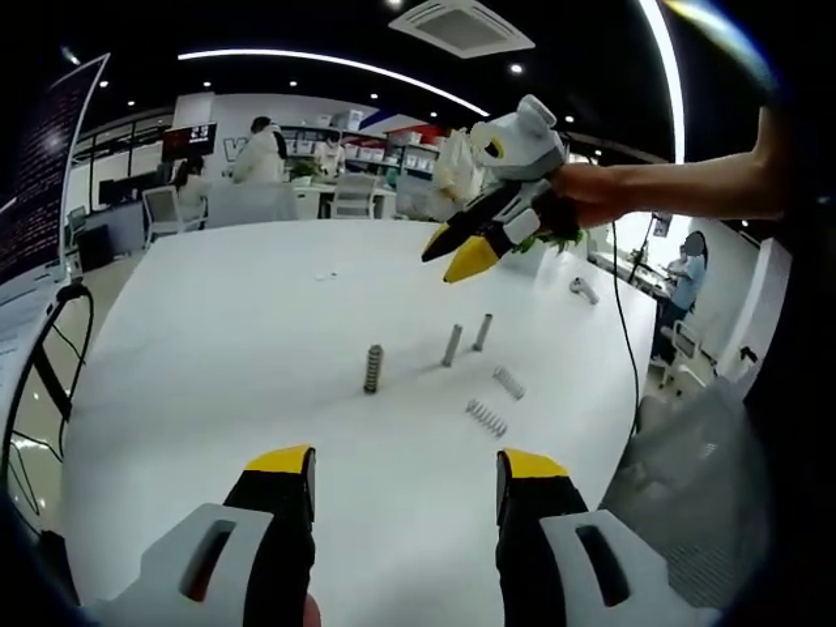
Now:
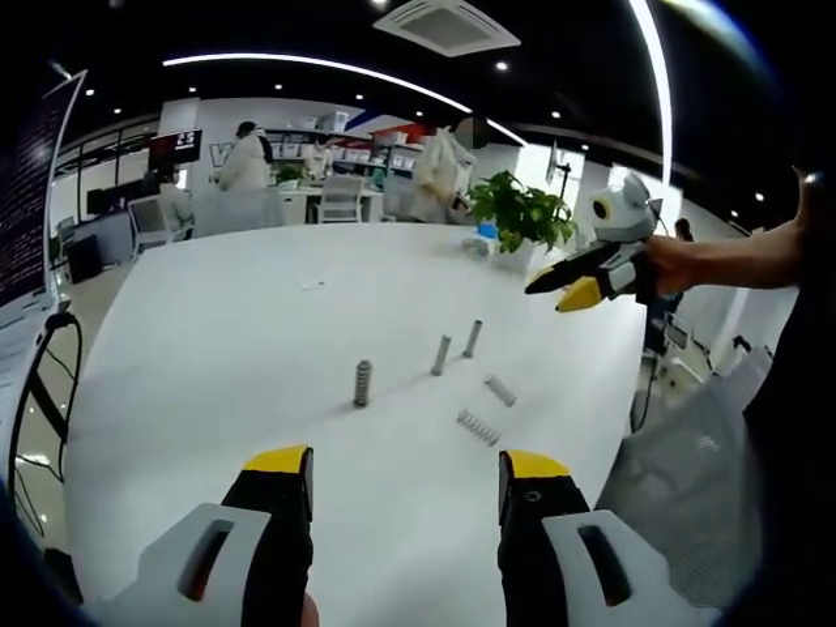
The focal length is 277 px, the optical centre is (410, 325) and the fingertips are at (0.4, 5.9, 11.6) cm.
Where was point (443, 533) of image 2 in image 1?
[446, 525]
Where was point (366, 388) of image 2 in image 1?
[377, 374]
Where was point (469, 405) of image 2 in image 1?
[478, 396]
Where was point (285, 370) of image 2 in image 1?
[295, 356]
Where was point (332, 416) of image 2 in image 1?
[341, 401]
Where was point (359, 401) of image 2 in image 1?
[369, 387]
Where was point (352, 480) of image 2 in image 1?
[357, 466]
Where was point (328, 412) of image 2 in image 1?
[337, 397]
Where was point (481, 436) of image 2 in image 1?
[489, 427]
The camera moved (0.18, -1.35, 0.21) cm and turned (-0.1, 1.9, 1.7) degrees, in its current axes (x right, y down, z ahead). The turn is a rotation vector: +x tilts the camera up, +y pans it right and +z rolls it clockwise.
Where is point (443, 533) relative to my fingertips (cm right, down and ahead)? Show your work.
Same point in image 1: (446, 525)
Lens distortion: too large to triangulate
Estimated depth: about 17.9 cm
Right of the camera: about 2.7 cm
Down from the camera: about 17.1 cm
From the fingertips = (right, down, depth) - fingertips = (2.7, 17.1, 17.9) - (0.4, 5.9, 11.6) = (2.3, 11.2, 6.3) cm
Between the fingers? no
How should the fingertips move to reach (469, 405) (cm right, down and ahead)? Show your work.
Same point in image 1: (478, 396)
Lens distortion: small
Without the rotation = (478, 396) rotated by (0.1, -1.9, -1.7) degrees = (470, 393)
Shift in y = 393 - 405 = -12 px
Pixels from centre = 393 - 325 = 68 px
Depth = (focal length * move down - pixels from centre * move ahead) / shift = (277 * (-1.35) - 68 * 0.21) / (-12) = (-373.95 - 14.28) / (-12) = -388.23 / (-12) = 32.4 cm
Right of the camera: about 7.2 cm
Down from the camera: about 9.8 cm
From the fingertips = (right, down, depth) - fingertips = (7.2, 9.8, 32.4) - (0.4, 5.9, 11.6) = (6.8, 3.9, 20.8) cm
Between the fingers? no
